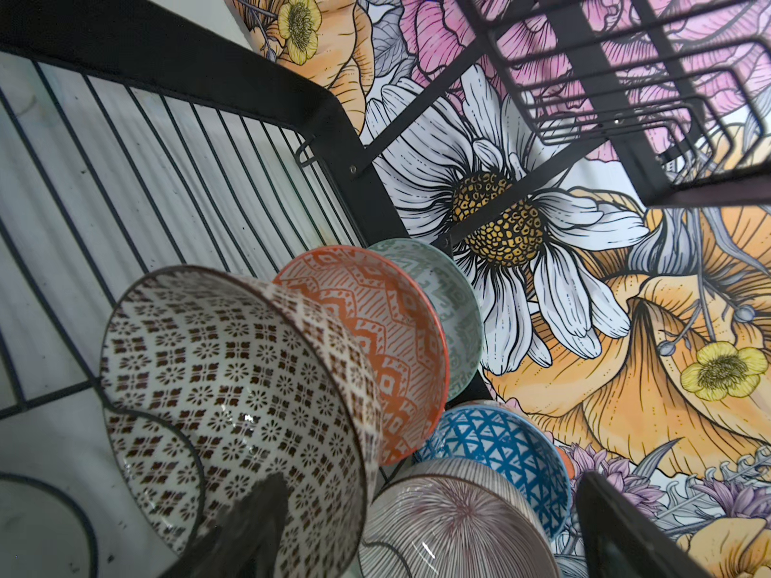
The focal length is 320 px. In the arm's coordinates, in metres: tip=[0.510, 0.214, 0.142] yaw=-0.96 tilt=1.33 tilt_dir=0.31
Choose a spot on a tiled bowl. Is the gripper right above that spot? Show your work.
Tiled bowl: pixel (232, 391)
Spot straight below the gripper: (357, 509)
Gap right in the picture: about -0.028 m
Gap up in the picture: about 0.054 m
Picture right, in the arm's axes = (cos(yaw), sin(yaw)) = (cos(-0.96), sin(-0.96)) = (0.574, -0.819)
Picture up, in the arm's axes = (-sin(yaw), cos(yaw)) = (0.819, 0.574)
Move = gap right * picture right + gap up * picture up = -0.028 * (0.574, -0.819) + 0.054 * (0.819, 0.574) = (0.028, 0.054) m
Goal = tip + move = (0.510, 0.214) + (0.028, 0.054) = (0.538, 0.268) m
Distance to move = sqrt(0.028^2 + 0.054^2) = 0.061 m
Lined up (within 0.02 m)? 0.061 >= 0.02, so no
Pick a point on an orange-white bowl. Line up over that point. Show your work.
Orange-white bowl: pixel (376, 340)
Spot straight below the gripper: (357, 509)
Gap right in the picture: about 0.037 m
Gap up in the picture: about 0.106 m
Picture right, in the arm's axes = (cos(yaw), sin(yaw)) = (cos(-0.96), sin(-0.96)) = (0.574, -0.819)
Picture up, in the arm's axes = (-sin(yaw), cos(yaw)) = (0.819, 0.574)
Move = gap right * picture right + gap up * picture up = 0.037 * (0.574, -0.819) + 0.106 * (0.819, 0.574) = (0.108, 0.031) m
Goal = tip + move = (0.510, 0.214) + (0.108, 0.031) = (0.618, 0.245) m
Distance to move = sqrt(0.108^2 + 0.031^2) = 0.112 m
Lined up before moving (within 0.02 m)? 0.112 >= 0.02, so no
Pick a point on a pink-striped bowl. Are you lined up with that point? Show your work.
Pink-striped bowl: pixel (456, 521)
Spot straight below the gripper: (357, 509)
Gap right in the picture: about 0.133 m
Gap up in the picture: about 0.019 m (as if seen from straight overhead; perspective puts the point's pixel below the landing spot)
Picture right, in the arm's axes = (cos(yaw), sin(yaw)) = (cos(-0.96), sin(-0.96)) = (0.574, -0.819)
Picture up, in the arm's axes = (-sin(yaw), cos(yaw)) = (0.819, 0.574)
Move = gap right * picture right + gap up * picture up = 0.133 * (0.574, -0.819) + 0.019 * (0.819, 0.574) = (0.092, -0.098) m
Goal = tip + move = (0.510, 0.214) + (0.092, -0.098) = (0.602, 0.116) m
Distance to move = sqrt(0.092^2 + (-0.098)^2) = 0.134 m
Lined up (within 0.02 m)? 0.134 >= 0.02, so no
